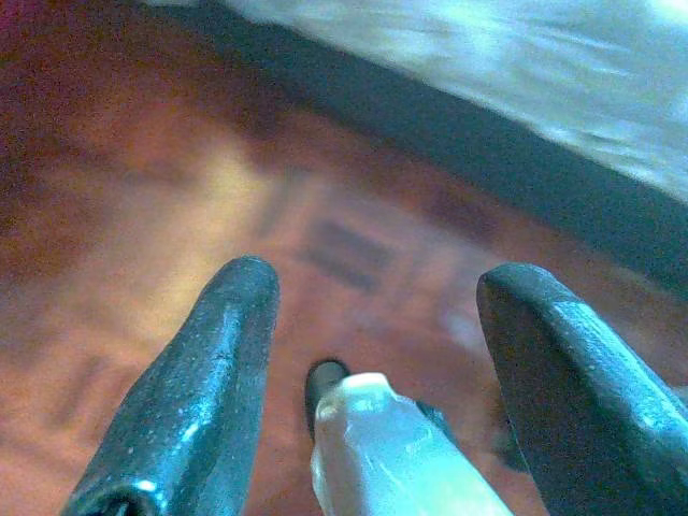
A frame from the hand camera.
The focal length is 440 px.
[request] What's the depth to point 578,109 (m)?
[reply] around 0.395 m
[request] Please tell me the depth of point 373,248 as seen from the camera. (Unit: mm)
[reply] around 635 mm
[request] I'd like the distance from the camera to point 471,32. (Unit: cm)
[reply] around 37.6 cm
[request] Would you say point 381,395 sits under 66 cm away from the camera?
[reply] yes
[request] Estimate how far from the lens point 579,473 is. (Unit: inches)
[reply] around 2.5 in
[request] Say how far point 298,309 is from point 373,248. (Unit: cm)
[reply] around 13.9 cm
